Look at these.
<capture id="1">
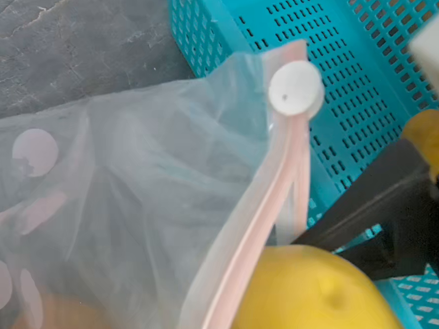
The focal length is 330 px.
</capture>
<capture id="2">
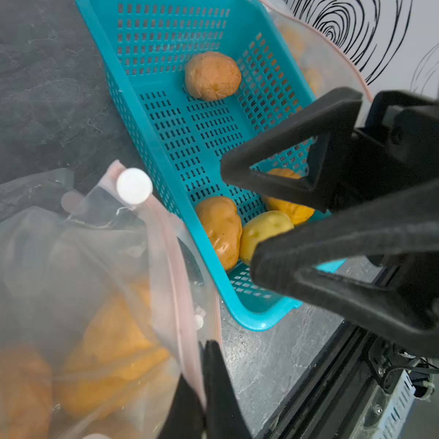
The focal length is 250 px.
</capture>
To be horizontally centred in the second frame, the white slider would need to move right.
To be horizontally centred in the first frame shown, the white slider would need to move left.
